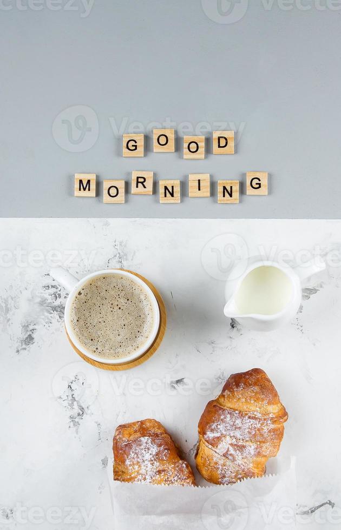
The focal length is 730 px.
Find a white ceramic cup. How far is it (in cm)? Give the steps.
Pixel: (74, 289)
Endpoints: (50, 271), (151, 343)
Span in the image = sqrt((151 - 50)**2 + (343 - 271)**2) = 124 px
Real span ~ 11.2 cm
Distance = focal length * real span / span in the image = 730 * 11.2 / 124 = 65.9 cm
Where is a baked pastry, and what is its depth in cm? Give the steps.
Pixel: (241, 429)
Endpoints: (216, 483), (264, 372)
Span in the image = sqrt((264 - 216)**2 + (483 - 372)**2) = 121 px
Real span ~ 10.7 cm
Distance = focal length * real span / span in the image = 730 * 10.7 / 121 = 64.6 cm
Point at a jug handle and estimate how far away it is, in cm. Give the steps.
Pixel: (309, 269)
Endpoints: (297, 274), (325, 262)
Span in the image = sqrt((325 - 297)**2 + (274 - 262)**2) = 30 px
Real span ~ 2.7 cm
Distance = focal length * real span / span in the image = 730 * 2.7 / 30 = 65.7 cm
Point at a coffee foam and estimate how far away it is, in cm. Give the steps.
Pixel: (112, 316)
Endpoints: (94, 277), (129, 355)
Span in the image = sqrt((129 - 94)**2 + (355 - 277)**2) = 85 px
Real span ~ 7.6 cm
Distance = focal length * real span / span in the image = 730 * 7.6 / 85 = 65.3 cm
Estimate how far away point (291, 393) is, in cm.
71.2
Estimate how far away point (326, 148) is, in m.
0.758
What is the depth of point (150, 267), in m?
0.734
